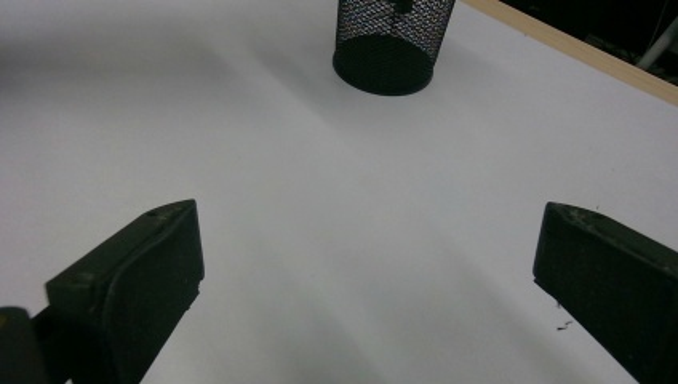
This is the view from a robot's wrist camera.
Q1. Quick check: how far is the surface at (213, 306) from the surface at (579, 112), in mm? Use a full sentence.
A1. From the surface at (213, 306) to the surface at (579, 112) it is 290 millimetres.

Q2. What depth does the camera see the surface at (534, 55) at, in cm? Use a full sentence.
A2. In this image, the depth of the surface at (534, 55) is roughly 31.7 centimetres.

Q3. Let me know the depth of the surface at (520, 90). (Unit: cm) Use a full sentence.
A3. The distance from the camera to the surface at (520, 90) is 27.9 centimetres.

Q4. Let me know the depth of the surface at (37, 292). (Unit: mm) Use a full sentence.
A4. Seen from the camera, the surface at (37, 292) lies at a depth of 152 millimetres.

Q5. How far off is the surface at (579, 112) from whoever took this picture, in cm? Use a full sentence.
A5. The range from the camera to the surface at (579, 112) is 26.6 centimetres.

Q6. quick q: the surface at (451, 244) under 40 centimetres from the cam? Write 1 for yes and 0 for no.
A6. 1

